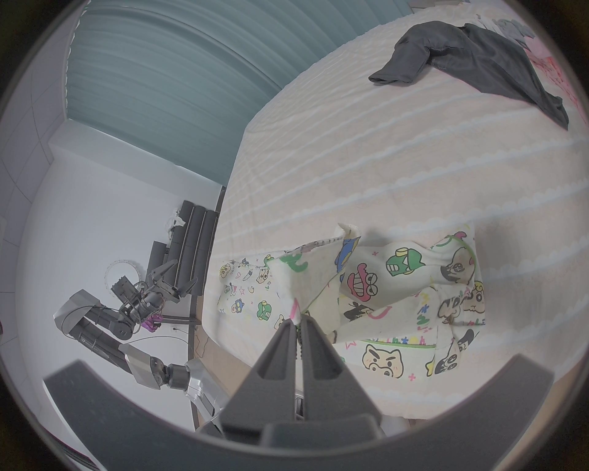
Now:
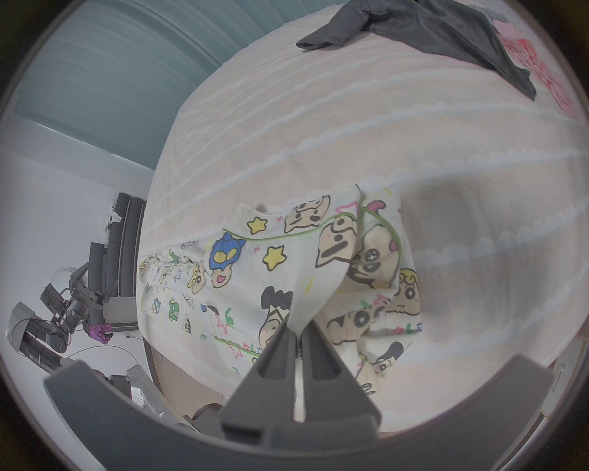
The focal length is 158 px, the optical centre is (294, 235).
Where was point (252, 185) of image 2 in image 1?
[356, 211]
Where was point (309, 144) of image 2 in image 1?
[405, 182]
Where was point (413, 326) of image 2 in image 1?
[480, 321]
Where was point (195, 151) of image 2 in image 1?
[281, 173]
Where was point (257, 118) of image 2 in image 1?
[349, 151]
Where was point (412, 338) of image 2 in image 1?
[479, 328]
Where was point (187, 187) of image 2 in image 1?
[278, 204]
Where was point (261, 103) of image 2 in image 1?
[349, 137]
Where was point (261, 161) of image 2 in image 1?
[362, 192]
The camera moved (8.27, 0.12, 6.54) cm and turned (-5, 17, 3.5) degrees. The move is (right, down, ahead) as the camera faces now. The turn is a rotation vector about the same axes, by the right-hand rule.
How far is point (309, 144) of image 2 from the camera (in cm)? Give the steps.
Same point in image 1: (405, 182)
Lens distortion: too large to triangulate
Estimated depth: about 18.2 cm
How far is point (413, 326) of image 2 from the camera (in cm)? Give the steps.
Same point in image 1: (480, 321)
Lens distortion: too large to triangulate
Estimated depth: about 9.8 cm
